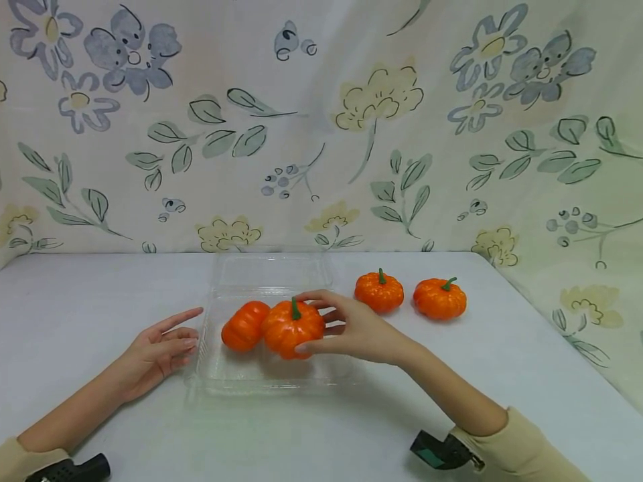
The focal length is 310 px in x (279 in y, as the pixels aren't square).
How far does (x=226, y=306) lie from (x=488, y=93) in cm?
58.2

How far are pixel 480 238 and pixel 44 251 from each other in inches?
36.97

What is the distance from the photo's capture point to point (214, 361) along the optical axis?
440 mm

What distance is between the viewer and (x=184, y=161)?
51.5cm

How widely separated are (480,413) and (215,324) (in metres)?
0.371

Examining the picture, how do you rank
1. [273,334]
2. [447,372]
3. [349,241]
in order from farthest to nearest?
[349,241]
[273,334]
[447,372]

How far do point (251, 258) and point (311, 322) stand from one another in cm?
29.7

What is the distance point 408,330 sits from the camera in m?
0.552

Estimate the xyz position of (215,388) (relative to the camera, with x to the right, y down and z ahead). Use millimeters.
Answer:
(-142, 222, 408)

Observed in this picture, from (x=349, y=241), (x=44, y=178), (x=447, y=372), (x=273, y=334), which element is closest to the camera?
(x=447, y=372)

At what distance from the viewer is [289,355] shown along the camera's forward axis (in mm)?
384

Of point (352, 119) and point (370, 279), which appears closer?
point (352, 119)

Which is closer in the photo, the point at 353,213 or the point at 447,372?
the point at 447,372

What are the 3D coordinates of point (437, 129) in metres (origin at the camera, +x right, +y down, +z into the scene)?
(0.194, -0.210, 0.561)

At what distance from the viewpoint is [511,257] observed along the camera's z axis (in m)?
0.697

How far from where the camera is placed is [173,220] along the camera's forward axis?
1.932 feet

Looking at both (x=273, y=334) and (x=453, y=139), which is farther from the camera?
(x=453, y=139)

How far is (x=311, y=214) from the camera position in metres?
0.622

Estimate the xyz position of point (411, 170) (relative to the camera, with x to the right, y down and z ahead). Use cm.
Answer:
(16.4, -14.5, 60.5)

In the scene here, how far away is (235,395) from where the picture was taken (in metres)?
0.403

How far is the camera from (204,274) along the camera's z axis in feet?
1.942

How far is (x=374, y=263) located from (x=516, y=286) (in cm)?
28.2

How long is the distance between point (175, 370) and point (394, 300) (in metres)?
0.360
